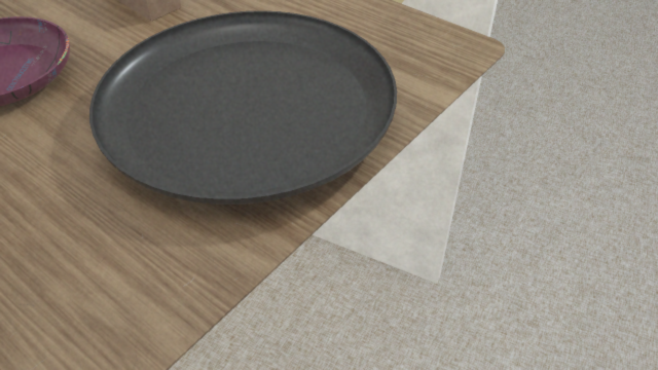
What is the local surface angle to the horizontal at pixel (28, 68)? around 0 degrees
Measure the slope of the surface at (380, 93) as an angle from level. around 30 degrees
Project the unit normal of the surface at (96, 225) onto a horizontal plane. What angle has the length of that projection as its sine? around 0 degrees
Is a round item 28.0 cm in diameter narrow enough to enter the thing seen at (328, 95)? no
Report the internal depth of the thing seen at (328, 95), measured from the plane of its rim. around 1.4 cm
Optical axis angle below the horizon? around 46 degrees
